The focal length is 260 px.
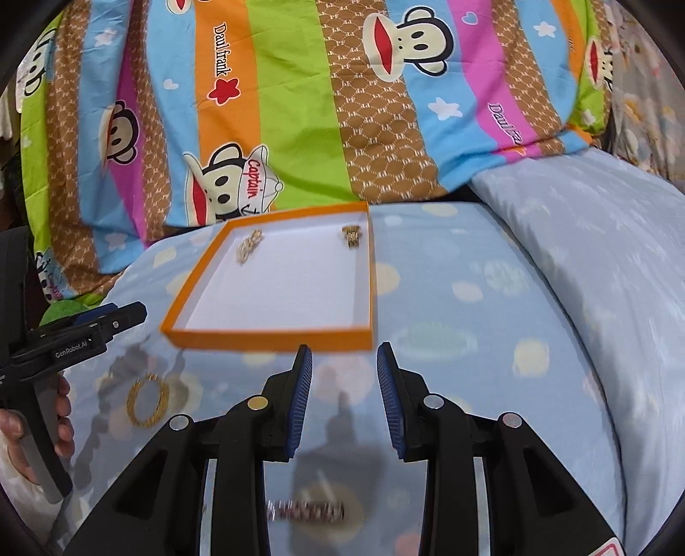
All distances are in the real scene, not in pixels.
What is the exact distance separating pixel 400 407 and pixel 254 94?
568mm

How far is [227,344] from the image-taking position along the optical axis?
0.218 m

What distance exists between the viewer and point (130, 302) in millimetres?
312

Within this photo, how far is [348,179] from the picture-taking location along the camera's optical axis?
0.422 metres

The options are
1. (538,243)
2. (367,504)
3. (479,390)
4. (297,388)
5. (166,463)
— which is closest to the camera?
(166,463)

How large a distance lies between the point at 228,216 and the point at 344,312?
1.137ft

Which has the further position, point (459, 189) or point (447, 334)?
point (459, 189)

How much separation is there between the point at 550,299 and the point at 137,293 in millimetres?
543

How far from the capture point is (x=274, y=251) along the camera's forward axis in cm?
33.6

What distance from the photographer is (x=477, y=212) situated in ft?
1.117

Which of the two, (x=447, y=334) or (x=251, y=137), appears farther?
(x=251, y=137)

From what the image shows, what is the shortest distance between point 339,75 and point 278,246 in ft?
1.168

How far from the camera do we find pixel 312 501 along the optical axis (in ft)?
0.424

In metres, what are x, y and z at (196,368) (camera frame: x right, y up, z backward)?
(-0.140, -0.076, -0.217)

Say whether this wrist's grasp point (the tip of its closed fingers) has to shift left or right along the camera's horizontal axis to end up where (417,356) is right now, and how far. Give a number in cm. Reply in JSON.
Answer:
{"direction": "right", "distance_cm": 5.6}

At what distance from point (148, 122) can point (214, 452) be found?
2.450 feet

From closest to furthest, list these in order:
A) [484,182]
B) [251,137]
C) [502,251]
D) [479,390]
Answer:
[479,390] < [502,251] < [484,182] < [251,137]

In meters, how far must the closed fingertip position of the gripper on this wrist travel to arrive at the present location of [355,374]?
0.074

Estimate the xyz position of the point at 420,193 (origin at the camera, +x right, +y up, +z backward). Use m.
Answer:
(0.118, 0.147, -0.381)

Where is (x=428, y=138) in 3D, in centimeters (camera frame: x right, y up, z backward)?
(14.7, 26.2, -39.5)

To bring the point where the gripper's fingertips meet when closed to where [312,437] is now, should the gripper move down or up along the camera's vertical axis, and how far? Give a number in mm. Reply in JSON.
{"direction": "down", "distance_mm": 68}

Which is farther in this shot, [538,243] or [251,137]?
[251,137]

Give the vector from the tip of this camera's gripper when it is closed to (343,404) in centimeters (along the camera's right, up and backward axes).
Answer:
(-0.2, -4.8, -5.0)

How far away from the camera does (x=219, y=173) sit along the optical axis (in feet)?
1.422

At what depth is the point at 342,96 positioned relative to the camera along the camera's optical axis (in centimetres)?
40.2

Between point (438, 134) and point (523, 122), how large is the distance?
21.9 centimetres

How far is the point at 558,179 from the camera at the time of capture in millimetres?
309
